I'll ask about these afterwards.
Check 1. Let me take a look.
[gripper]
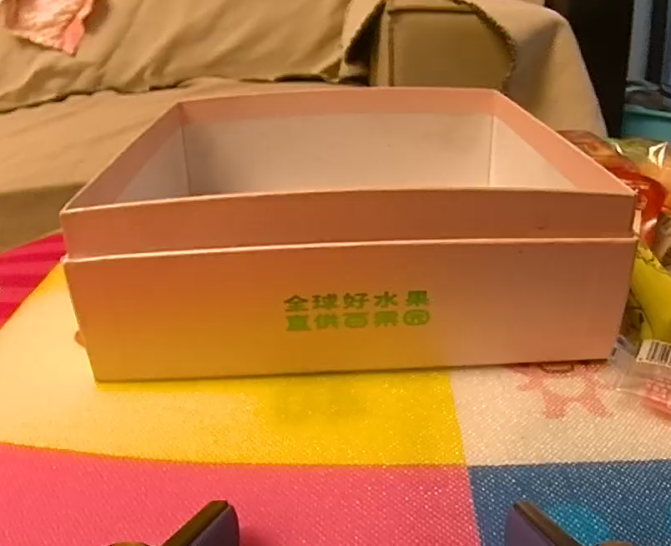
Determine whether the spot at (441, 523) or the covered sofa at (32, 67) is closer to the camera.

the spot at (441, 523)

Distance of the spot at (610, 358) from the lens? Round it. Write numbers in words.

twenty-three centimetres

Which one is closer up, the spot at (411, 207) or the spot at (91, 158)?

the spot at (411, 207)

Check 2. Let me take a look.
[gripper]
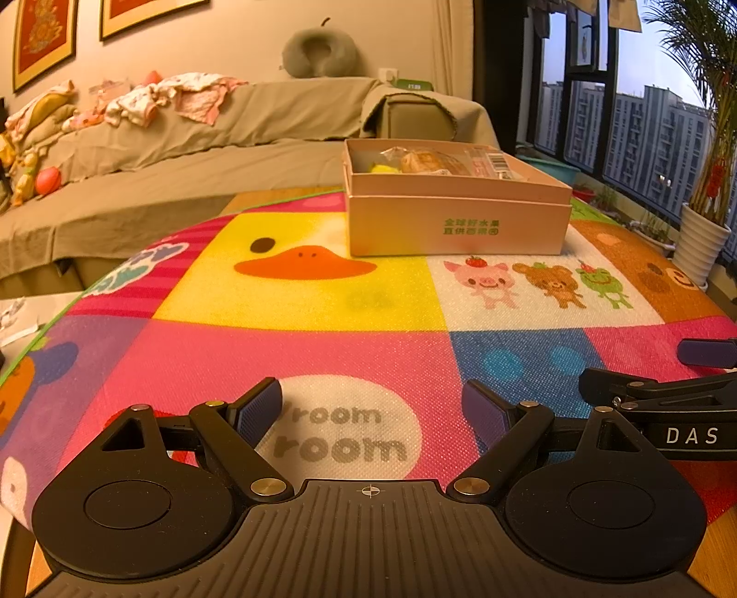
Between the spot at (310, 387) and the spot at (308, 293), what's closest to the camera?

the spot at (310, 387)

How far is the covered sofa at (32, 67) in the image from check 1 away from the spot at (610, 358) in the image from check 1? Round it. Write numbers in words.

one hundred forty-five centimetres

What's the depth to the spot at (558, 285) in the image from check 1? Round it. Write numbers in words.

twenty-three centimetres

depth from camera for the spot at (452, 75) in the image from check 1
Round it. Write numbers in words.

seventy-nine centimetres

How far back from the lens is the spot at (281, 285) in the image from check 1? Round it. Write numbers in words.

twenty-two centimetres

